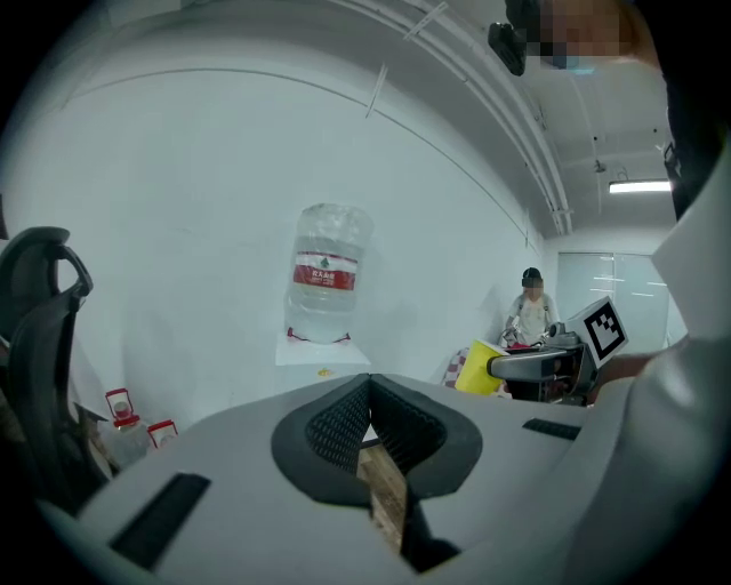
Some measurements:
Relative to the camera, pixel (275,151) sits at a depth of 54.8 cm.
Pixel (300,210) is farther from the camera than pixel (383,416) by 55.1 cm.
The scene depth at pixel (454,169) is 102.6 cm.
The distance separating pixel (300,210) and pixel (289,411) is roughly 72.9 cm.
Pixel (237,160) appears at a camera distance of 48.4 cm.
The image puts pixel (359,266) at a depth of 55.3 cm.
